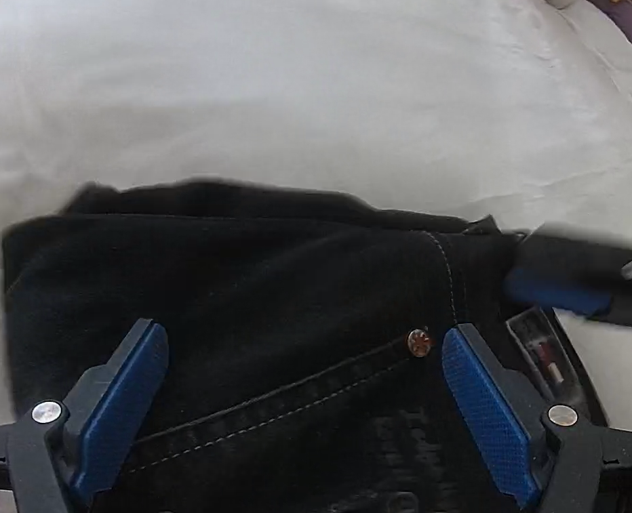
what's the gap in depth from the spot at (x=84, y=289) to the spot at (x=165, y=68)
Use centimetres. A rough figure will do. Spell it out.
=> eight centimetres
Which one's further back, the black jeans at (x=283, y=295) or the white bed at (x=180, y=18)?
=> the white bed
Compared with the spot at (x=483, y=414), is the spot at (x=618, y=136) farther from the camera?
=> yes
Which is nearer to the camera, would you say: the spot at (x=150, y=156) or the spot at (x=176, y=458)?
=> the spot at (x=176, y=458)
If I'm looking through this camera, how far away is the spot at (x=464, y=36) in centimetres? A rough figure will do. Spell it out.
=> forty-one centimetres
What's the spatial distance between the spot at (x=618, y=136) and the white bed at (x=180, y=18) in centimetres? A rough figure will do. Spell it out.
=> sixty-seven centimetres
